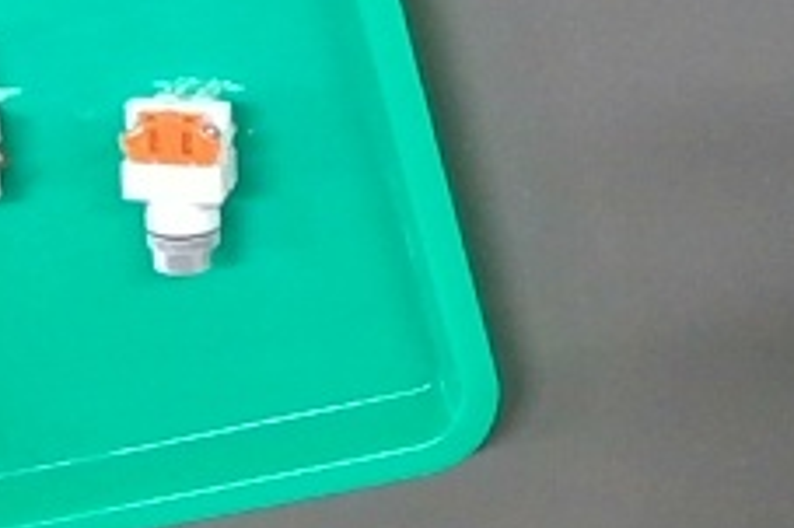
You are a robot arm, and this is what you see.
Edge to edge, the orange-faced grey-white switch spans 0.04 m.
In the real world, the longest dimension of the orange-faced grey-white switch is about 0.07 m.
